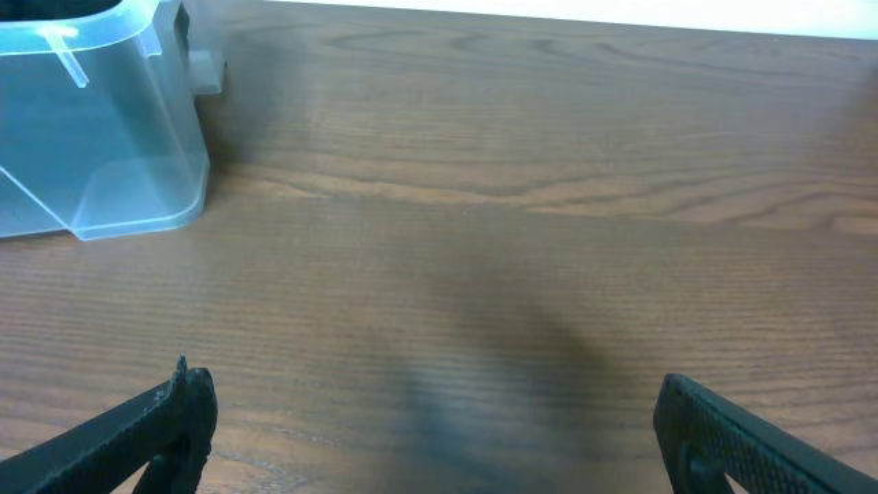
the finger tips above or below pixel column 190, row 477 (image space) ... Above.
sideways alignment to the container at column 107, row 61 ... Left: 0.154m.
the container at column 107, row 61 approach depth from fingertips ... 0.150m.
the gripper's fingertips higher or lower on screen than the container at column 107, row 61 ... Lower.
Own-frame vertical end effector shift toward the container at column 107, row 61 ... Up.
